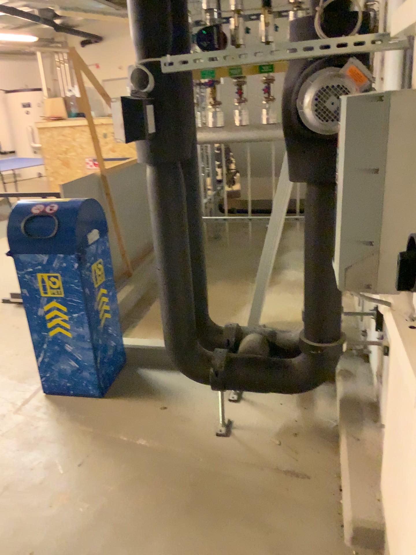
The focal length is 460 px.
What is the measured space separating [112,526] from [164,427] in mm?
586

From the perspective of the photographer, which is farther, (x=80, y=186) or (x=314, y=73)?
(x=80, y=186)

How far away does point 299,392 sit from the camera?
2.13 meters

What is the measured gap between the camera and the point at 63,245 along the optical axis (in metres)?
2.30

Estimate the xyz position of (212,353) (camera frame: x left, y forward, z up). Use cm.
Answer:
(-3, 220, -39)

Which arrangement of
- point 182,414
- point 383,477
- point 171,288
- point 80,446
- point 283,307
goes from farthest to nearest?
point 283,307 > point 182,414 > point 80,446 > point 171,288 > point 383,477

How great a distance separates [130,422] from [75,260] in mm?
875

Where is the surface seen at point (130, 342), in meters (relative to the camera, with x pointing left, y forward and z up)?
(0.49, 2.92, -0.45)

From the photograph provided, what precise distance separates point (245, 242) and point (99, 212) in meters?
2.57

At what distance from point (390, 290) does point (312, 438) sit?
132 centimetres

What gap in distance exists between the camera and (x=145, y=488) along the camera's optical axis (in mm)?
1944

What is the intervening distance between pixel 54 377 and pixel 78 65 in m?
2.50

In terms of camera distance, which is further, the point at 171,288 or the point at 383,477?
the point at 171,288

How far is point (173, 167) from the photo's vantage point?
1.83 meters

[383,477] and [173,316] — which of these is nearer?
[383,477]

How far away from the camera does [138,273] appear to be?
4082 millimetres

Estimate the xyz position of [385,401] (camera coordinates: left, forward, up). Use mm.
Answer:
(-545, 1404, -396)

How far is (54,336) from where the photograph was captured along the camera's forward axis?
8.16 feet

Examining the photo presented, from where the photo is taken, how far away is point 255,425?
7.46 ft

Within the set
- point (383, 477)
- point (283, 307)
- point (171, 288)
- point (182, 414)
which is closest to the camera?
point (383, 477)

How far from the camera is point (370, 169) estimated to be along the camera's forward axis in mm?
939

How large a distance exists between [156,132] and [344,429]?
1489mm

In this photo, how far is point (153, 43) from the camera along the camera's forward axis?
1.63 meters
